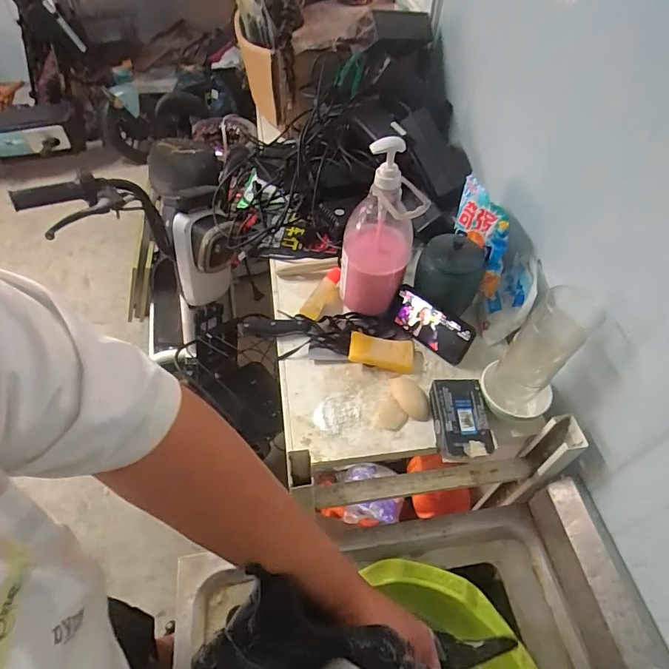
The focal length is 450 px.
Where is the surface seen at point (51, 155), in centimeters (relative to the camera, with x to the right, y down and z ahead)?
(-141.7, -89.4, 223.4)

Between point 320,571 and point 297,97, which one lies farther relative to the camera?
point 297,97

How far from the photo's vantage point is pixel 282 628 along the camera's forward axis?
0.363 meters

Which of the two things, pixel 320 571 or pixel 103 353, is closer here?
pixel 103 353

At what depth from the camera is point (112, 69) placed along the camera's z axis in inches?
84.89

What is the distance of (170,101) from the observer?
5.182 ft

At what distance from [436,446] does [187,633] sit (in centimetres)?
43.6

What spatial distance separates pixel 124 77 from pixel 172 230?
1955mm

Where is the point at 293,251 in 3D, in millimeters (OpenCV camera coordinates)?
(-83, -168, 906)

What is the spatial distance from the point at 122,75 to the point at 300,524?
2.719 m

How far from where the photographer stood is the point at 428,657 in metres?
0.390

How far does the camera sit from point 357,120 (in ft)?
3.011

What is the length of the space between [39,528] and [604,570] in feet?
2.121

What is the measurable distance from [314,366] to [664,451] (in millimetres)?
477

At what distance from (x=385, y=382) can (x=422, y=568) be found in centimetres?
27.8

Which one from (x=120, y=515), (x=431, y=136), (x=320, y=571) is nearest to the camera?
(x=320, y=571)

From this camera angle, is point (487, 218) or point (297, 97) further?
point (297, 97)

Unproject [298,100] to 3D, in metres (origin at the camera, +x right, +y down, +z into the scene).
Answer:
(-0.084, -0.546, 1.041)

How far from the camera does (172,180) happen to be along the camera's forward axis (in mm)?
1624

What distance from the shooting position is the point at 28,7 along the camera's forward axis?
1.960m

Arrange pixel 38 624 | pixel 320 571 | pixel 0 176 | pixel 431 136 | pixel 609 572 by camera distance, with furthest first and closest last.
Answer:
pixel 0 176 → pixel 431 136 → pixel 609 572 → pixel 320 571 → pixel 38 624

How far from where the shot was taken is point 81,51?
214.2 cm

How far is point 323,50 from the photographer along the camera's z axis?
0.925m
